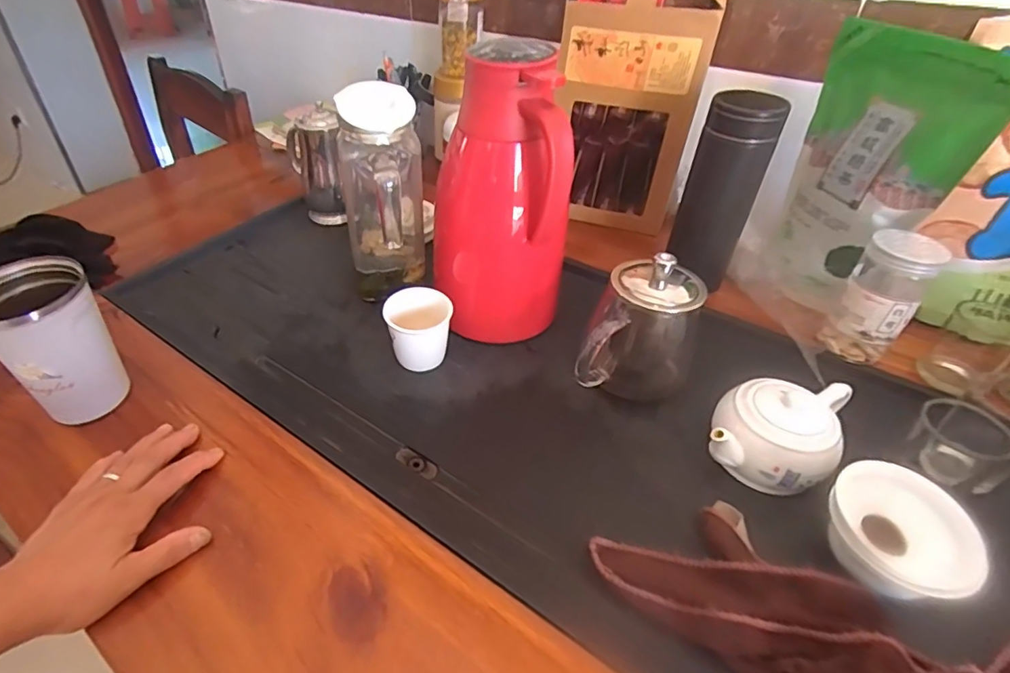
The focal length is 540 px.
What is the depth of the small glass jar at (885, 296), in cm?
48.6
